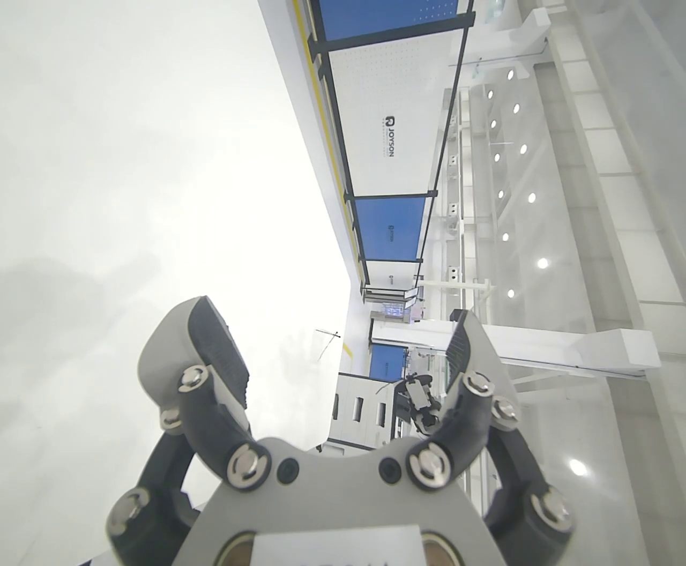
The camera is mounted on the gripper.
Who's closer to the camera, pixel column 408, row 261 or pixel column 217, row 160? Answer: Pixel column 217, row 160
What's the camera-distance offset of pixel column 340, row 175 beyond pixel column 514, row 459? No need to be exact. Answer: 252 centimetres
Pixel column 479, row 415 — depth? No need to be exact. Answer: 7 centimetres
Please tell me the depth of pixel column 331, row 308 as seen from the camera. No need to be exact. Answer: 76 centimetres
